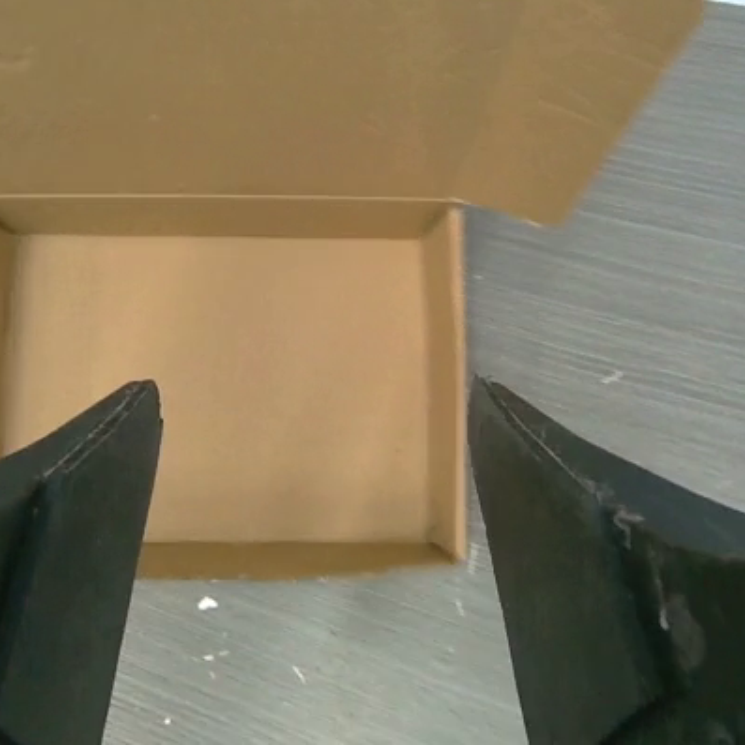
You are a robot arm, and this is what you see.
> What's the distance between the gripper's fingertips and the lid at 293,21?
159 millimetres
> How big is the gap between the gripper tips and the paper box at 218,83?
180 millimetres
